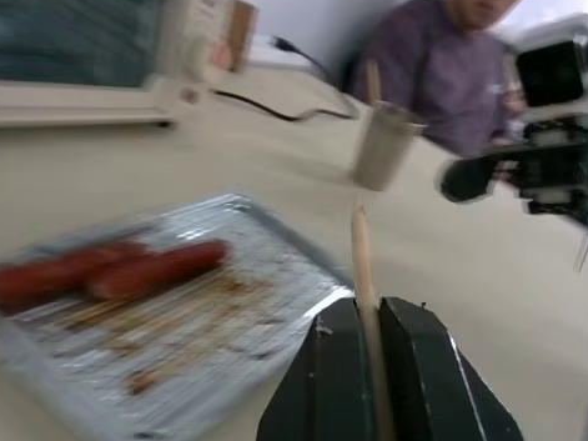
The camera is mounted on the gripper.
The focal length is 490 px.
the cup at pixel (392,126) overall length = 9.1 centimetres.
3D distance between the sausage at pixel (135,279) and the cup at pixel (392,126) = 33.9 centimetres.
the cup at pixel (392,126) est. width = 5.0 centimetres.
